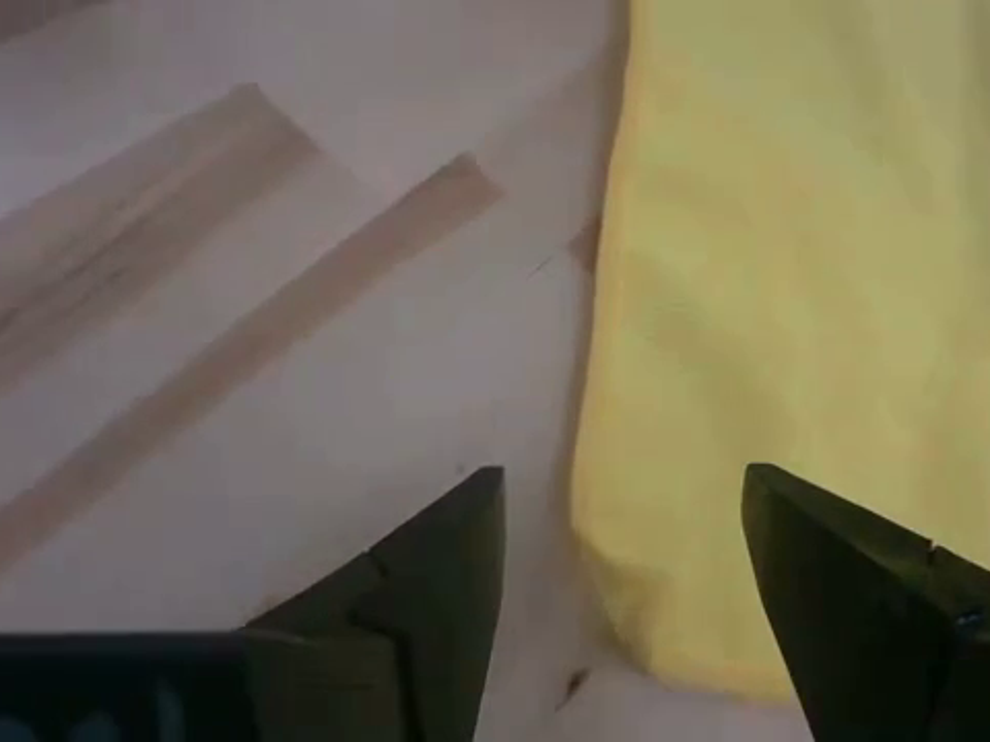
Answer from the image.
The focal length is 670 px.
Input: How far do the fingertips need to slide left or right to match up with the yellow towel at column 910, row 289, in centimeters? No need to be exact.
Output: It's 9 centimeters to the right.
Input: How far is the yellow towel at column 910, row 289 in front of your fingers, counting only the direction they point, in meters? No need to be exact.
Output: That'd be 0.10 meters.
